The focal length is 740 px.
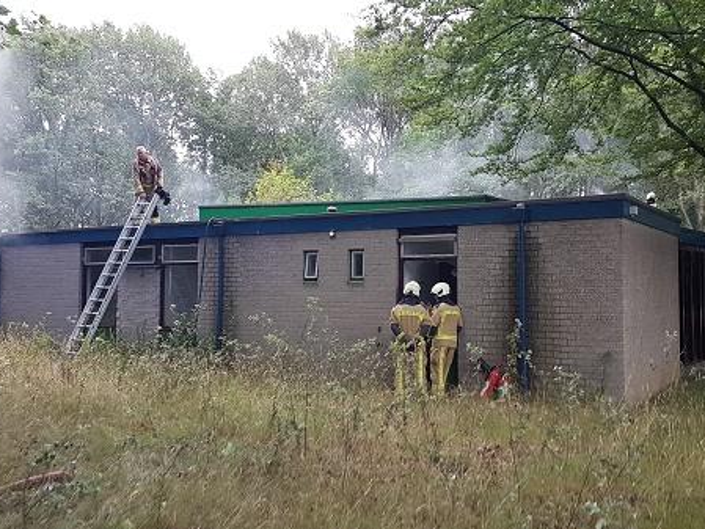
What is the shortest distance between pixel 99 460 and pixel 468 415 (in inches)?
133

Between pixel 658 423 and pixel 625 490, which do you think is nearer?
pixel 625 490

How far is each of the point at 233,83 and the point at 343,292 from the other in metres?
28.4

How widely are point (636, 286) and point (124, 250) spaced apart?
8222mm

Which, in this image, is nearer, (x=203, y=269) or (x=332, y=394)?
(x=332, y=394)

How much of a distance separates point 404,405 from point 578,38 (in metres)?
6.36

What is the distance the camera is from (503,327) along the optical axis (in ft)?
31.4

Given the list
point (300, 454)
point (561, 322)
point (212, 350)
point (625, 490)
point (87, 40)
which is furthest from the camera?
point (87, 40)

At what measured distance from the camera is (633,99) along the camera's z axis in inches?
504

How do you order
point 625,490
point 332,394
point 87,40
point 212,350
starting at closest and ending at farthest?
point 625,490
point 332,394
point 212,350
point 87,40

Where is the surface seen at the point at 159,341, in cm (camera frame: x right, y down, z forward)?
(-320, 128, 1245)

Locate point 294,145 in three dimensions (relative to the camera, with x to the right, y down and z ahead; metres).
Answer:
(-2.73, -5.65, 35.08)

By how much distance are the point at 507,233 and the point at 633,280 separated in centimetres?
169

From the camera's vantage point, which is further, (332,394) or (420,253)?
(420,253)

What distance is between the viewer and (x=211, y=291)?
12.4m

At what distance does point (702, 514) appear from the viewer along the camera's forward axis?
4363 millimetres

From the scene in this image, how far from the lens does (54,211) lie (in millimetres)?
29594

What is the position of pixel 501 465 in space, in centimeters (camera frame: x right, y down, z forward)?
(108, 145, 527)

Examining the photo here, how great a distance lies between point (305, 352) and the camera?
34.9 feet

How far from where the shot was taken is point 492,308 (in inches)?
379

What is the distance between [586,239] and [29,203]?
24.8 meters

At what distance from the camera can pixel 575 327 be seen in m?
9.03

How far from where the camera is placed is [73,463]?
4.91 meters
